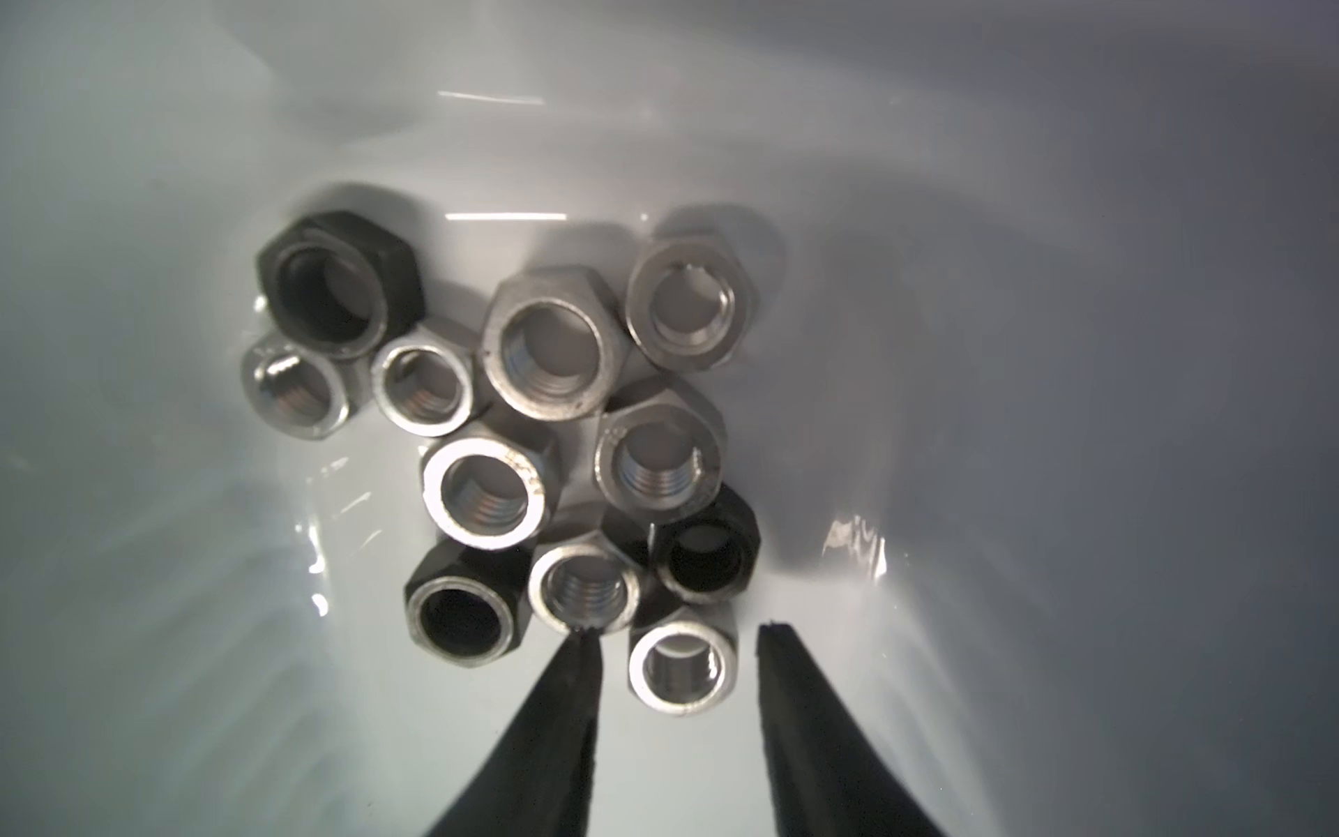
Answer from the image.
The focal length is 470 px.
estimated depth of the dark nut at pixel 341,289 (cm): 8
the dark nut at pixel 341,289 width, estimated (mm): 23
